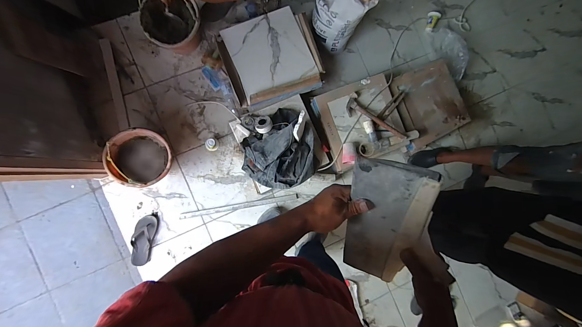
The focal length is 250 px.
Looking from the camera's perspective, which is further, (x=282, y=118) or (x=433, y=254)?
(x=282, y=118)

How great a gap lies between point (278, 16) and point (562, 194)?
1.535 meters

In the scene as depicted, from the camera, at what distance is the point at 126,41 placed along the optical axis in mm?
1343

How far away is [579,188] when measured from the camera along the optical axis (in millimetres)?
961

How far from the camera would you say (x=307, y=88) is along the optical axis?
4.423 feet

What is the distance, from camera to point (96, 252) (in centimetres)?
138.0

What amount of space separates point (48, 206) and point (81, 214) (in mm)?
193

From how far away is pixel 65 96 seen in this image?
1.083 metres

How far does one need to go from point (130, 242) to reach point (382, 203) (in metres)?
1.407

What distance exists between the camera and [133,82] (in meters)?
1.351

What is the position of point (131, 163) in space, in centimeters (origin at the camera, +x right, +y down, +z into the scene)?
(-76.5, -0.1, 119.3)

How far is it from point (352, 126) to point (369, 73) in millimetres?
425

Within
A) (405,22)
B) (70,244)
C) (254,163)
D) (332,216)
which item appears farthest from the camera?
(405,22)

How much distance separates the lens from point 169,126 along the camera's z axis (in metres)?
1.382

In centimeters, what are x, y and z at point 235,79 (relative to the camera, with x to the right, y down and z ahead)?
(-28.9, -43.5, 129.6)

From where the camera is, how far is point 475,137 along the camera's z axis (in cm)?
160.1

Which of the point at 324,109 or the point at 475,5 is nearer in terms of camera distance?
the point at 324,109

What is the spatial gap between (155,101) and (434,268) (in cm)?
145.5

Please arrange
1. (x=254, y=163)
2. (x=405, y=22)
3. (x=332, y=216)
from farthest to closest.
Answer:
(x=405, y=22) > (x=254, y=163) > (x=332, y=216)

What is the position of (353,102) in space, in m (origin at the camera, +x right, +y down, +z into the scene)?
(0.328, -0.318, 1.303)

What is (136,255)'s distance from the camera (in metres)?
1.328

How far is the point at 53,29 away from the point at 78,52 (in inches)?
4.64
